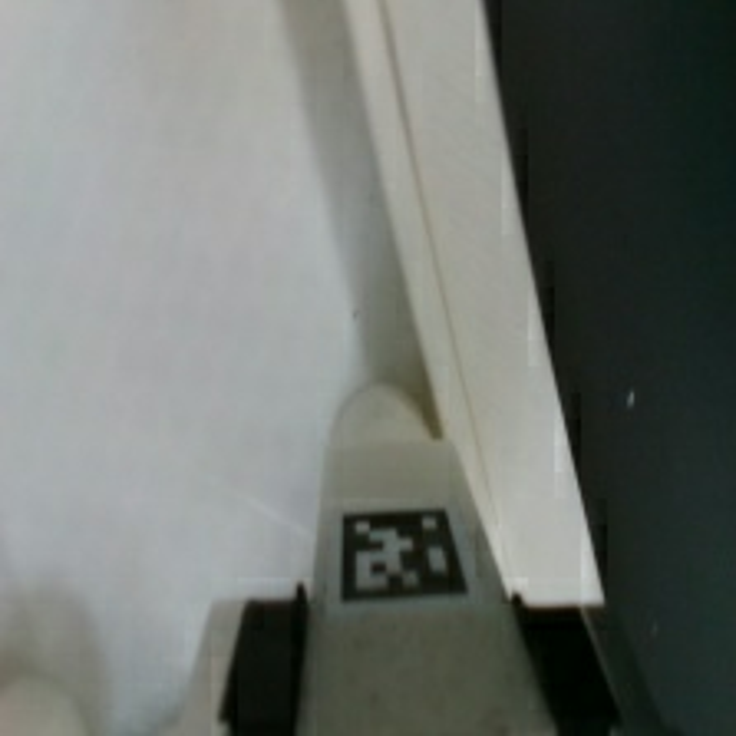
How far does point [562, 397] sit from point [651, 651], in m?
The actual distance between point [651, 651] and point [562, 397] is close to 0.056 meters.
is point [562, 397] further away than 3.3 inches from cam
Yep
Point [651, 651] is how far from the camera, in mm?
Point [651, 651] appears at a camera distance of 165 millimeters.
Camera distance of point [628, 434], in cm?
In camera coordinates, point [628, 434] has a depth of 15.8 centimeters.
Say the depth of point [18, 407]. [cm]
In this image, the depth of point [18, 407] is roughly 14.7 centimeters.
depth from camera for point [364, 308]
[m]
The distance from the camera to point [364, 308] is 0.148 meters.
